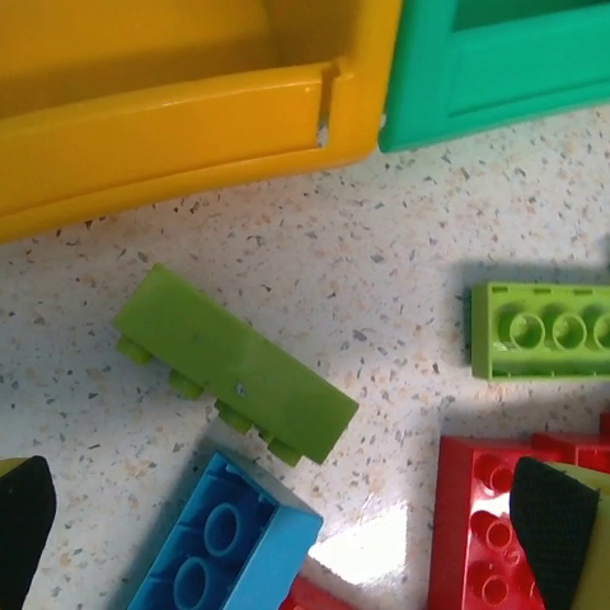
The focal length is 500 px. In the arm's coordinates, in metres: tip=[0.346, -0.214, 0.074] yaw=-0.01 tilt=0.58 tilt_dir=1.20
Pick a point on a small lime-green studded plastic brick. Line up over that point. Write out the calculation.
Small lime-green studded plastic brick: at (235, 381)
Where the gripper would land: (239, 427)
Gap right in the image ≈ -0.005 m
Gap up in the image ≈ 0.017 m
Image right, in the arm's axes = (cos(yaw), sin(yaw)) = (cos(-0.01), sin(-0.01)) = (1.000, -0.010)
Image up, in the arm's axes = (-sin(yaw), cos(yaw)) = (0.010, 1.000)
Move = gap right × image right + gap up × image up = -0.005 × (1.000, -0.010) + 0.017 × (0.010, 1.000) = (-0.005, 0.017) m
Goal = tip + move = (0.346, -0.214) + (-0.005, 0.017) = (0.341, -0.197) m
Length of the move = √((-0.005)² + 0.017²) = 0.018 m
Already lined up (within 0.02 m)? 0.018 < 0.02, so yes
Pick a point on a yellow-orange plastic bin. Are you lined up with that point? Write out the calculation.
Yellow-orange plastic bin: at (123, 140)
Where the gripper would land: (239, 427)
Gap right in the image ≈ -0.033 m
Gap up in the image ≈ 0.072 m
Image right, in the arm's axes = (cos(yaw), sin(yaw)) = (cos(-0.01), sin(-0.01)) = (1.000, -0.010)
Image up, in the arm's axes = (-sin(yaw), cos(yaw)) = (0.010, 1.000)
Move = gap right × image right + gap up × image up = -0.033 × (1.000, -0.010) + 0.072 × (0.010, 1.000) = (-0.032, 0.072) m
Goal = tip + move = (0.346, -0.214) + (-0.032, 0.072) = (0.314, -0.142) m
Length of the move = √((-0.032)² + 0.072²) = 0.079 m
Lined up (within 0.02 m)? 0.079 ≥ 0.02, so no
